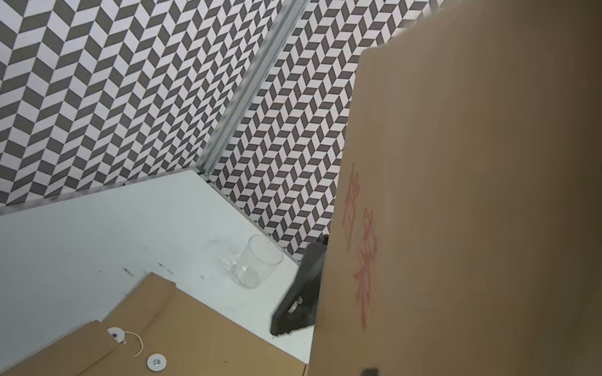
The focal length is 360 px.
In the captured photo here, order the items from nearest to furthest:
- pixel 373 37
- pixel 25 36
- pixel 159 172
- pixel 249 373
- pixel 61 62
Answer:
pixel 25 36, pixel 61 62, pixel 249 373, pixel 373 37, pixel 159 172

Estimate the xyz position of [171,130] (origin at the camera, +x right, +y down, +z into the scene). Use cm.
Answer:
(-25.1, -11.0, 77.7)

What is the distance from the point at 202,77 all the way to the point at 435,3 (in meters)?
0.492

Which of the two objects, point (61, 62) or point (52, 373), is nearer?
point (52, 373)

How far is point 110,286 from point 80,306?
0.047 m

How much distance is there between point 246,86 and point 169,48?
0.813 ft

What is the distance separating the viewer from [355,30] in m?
0.751

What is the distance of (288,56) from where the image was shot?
2.684 feet

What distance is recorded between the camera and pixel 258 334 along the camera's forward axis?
0.656 metres

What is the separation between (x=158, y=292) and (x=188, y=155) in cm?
34.9

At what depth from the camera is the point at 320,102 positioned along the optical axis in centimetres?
81.6

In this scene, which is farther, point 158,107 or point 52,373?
point 158,107

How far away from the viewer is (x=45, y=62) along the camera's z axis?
50.6cm

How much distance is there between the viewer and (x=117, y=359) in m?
0.520

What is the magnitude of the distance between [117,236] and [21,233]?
11.9 centimetres

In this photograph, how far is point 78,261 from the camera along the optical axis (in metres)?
0.596

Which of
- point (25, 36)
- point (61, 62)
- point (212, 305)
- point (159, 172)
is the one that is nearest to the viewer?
point (25, 36)

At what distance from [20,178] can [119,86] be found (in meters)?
0.182

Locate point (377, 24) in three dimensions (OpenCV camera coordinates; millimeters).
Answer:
(171, -328, 731)

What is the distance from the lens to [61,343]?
19.76 inches

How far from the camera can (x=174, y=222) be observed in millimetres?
760

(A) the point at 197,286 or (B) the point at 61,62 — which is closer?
(B) the point at 61,62

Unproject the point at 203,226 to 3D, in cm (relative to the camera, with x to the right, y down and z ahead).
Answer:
(-19.0, 7.6, 79.2)
